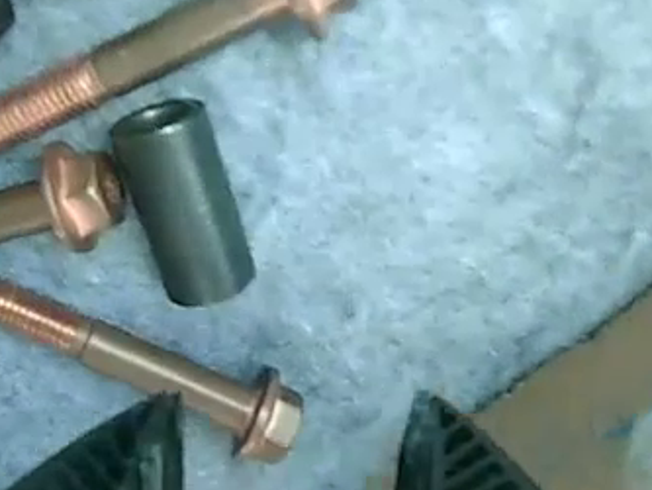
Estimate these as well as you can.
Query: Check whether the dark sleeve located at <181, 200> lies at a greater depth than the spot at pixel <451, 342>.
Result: no
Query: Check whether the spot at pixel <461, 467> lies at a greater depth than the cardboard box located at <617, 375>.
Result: no
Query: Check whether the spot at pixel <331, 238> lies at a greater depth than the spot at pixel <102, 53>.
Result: yes
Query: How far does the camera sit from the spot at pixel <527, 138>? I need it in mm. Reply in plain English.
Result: Its depth is about 166 mm.
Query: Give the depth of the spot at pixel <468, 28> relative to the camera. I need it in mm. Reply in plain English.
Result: It's 158 mm away.
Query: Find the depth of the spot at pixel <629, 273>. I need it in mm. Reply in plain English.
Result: Looks like 179 mm.
